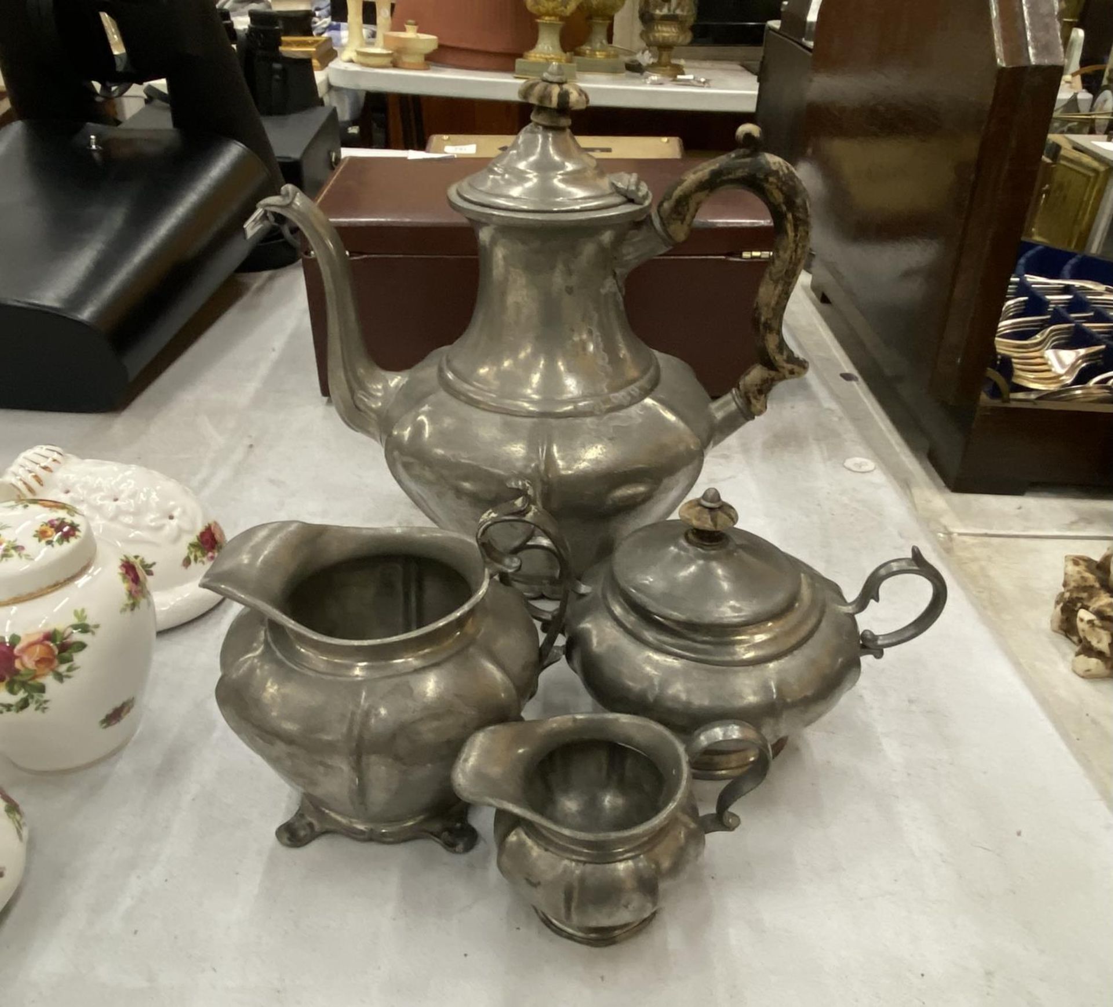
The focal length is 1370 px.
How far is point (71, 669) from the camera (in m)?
0.624
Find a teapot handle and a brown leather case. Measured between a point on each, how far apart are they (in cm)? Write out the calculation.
Teapot handle: at (775, 278), depth ≈ 70.2 cm
Brown leather case: at (446, 272), depth ≈ 93.1 cm
Offset across the image ≈ 19.1 cm
Depth offset = 93.1 − 70.2 = 22.9 cm
Distance = √(offset across the image² + depth offset²) = √(19.1² + 22.9²) = 29.8 cm
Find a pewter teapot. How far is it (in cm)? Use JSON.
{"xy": [562, 341], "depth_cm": 69.7}
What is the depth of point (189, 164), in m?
1.105
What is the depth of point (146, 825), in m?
0.648
